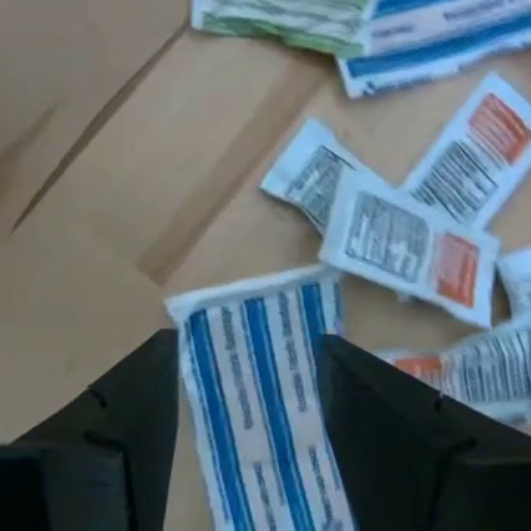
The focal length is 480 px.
For the blue-striped packet near (254, 322) to get to the white packet near (493, 142), it must be dragged across the image to the right.
Toward the white packet near (493, 142), the blue-striped packet near (254, 322) must move in the image in this vertical direction: up.
